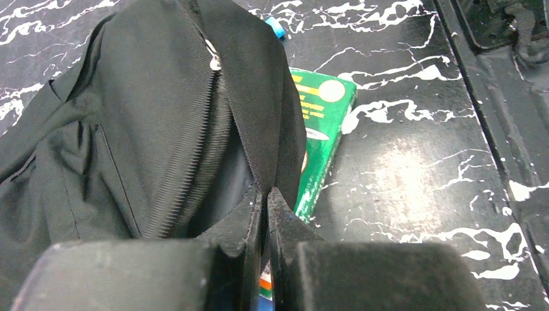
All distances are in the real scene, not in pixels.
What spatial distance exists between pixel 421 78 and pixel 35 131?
41.6cm

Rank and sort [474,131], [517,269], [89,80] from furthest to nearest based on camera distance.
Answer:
[89,80]
[474,131]
[517,269]

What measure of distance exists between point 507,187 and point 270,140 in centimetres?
21.1

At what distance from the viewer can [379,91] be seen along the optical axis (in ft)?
0.896

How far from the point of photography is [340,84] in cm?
25.7

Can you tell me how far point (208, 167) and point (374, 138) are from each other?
0.531 ft

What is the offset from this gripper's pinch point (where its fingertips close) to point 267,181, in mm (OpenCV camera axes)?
(1, -6, -13)

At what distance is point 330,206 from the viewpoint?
25.8cm

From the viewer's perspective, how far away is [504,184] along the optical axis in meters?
0.228

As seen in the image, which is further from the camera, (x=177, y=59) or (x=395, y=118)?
(x=395, y=118)

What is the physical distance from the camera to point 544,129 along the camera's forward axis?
23.1 centimetres

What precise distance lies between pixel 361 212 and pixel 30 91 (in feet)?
1.591

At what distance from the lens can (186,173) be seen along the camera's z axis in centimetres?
17.9

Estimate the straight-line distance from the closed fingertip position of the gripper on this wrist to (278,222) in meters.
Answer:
0.058

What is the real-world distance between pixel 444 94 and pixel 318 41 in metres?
0.137

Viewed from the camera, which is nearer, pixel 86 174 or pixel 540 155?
pixel 540 155

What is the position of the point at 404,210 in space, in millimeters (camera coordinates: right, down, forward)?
(118, 45, 242)

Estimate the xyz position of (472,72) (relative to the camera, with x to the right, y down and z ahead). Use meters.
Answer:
(0.189, -0.079, 0.256)

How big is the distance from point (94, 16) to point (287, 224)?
0.476m

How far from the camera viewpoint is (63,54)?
0.407 metres

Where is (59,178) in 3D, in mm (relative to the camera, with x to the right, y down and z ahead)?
(-190, 18, 250)

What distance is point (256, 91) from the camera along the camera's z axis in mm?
159

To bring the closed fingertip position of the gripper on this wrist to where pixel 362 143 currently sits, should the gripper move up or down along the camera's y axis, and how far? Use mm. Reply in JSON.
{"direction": "up", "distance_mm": 32}

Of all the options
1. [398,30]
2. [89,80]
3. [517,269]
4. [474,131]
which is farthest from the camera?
[89,80]

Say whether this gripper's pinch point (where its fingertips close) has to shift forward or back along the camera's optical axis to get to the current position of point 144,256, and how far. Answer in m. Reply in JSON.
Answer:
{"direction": "back", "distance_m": 0.117}

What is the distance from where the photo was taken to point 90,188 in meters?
0.255
